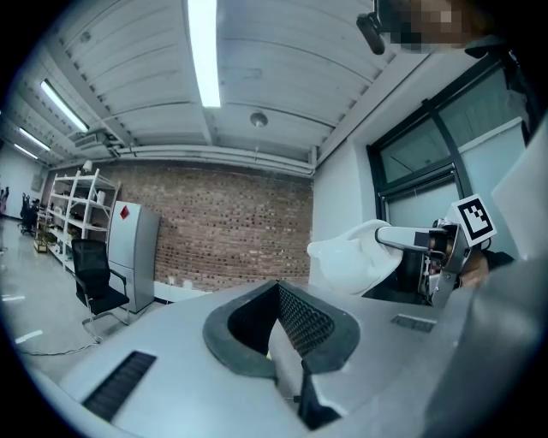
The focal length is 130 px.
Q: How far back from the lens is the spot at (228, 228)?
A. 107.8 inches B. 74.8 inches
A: B.
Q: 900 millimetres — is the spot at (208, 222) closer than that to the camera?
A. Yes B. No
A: B.
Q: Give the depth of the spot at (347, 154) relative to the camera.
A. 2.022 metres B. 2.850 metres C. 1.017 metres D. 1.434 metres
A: D.
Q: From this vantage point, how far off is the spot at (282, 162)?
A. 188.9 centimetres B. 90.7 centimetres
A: A.
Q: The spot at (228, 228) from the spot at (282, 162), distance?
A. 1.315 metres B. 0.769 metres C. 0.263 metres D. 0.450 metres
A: A.
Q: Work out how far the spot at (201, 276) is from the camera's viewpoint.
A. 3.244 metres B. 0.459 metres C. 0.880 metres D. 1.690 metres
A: D.
